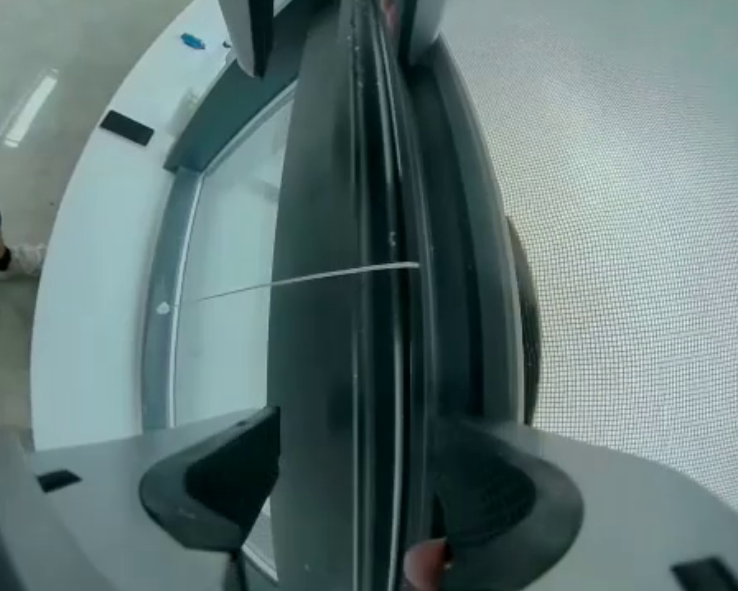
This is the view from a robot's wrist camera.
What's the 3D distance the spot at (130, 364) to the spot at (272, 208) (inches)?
Around 22.6 inches.

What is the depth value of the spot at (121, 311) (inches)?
Around 19.0 inches.

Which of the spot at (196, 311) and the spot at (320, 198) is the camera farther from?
The spot at (196, 311).

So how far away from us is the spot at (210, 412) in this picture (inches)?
Around 18.1 inches.

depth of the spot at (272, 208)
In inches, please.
Around 16.7 inches.

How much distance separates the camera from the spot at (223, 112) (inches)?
Around 17.5 inches.

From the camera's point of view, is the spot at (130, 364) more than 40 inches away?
No.

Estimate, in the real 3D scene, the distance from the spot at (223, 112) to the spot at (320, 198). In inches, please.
Around 22.6 inches.

